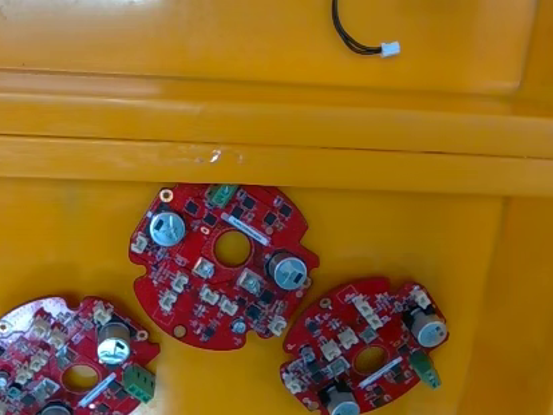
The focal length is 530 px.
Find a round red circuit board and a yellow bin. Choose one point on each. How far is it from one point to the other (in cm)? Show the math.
Round red circuit board: at (185, 285), depth ≈ 26.2 cm
Yellow bin: at (75, 27), depth ≈ 23.5 cm
Gap across the image ≈ 12.7 cm
Depth gap = 26.2 - 23.5 = 2.7 cm
Distance = sqrt(gap across the image^2 + depth gap^2) = sqrt(12.7^2 + 2.7^2) = 13.0 cm
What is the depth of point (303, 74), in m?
0.247
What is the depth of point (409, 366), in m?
0.296
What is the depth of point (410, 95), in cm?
24.7
